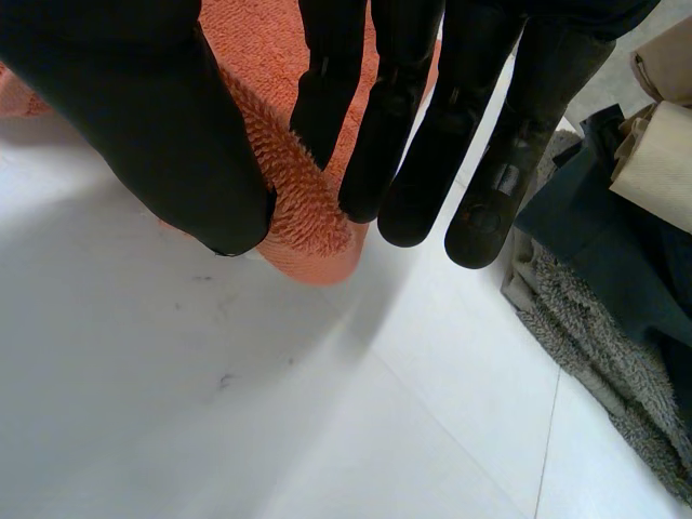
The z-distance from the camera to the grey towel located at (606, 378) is 24.2 cm.
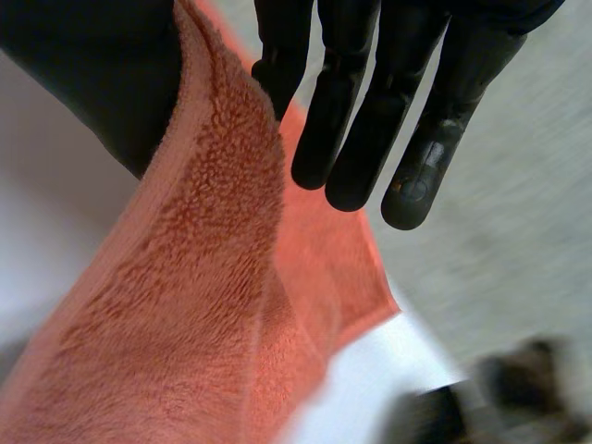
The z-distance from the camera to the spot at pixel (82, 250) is 23.4 cm.
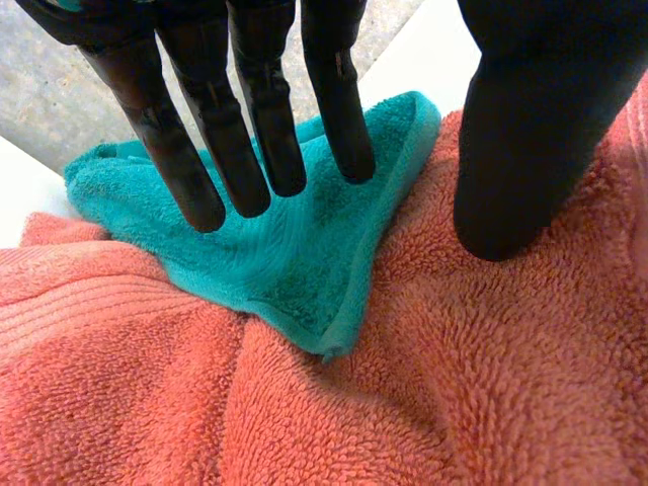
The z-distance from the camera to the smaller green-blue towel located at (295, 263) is 15.4 cm.
